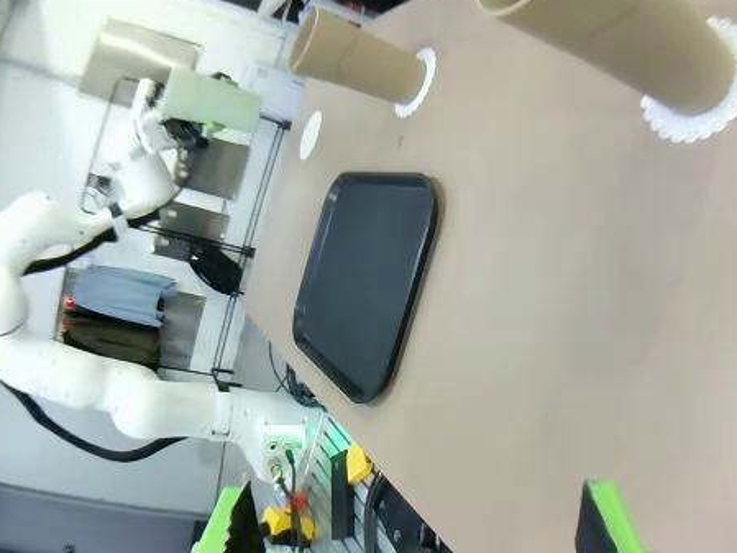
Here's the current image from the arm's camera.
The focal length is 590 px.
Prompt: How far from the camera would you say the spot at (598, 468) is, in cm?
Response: Its depth is about 35.1 centimeters.

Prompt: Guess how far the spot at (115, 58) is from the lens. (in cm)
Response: Roughly 393.2 centimeters.

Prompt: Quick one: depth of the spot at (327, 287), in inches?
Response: The spot at (327, 287) sits about 32.7 inches away.

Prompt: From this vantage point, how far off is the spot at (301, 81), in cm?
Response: Its depth is about 436.6 centimeters.

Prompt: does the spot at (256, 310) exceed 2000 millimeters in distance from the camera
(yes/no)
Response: No

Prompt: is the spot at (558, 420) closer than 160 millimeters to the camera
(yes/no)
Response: No

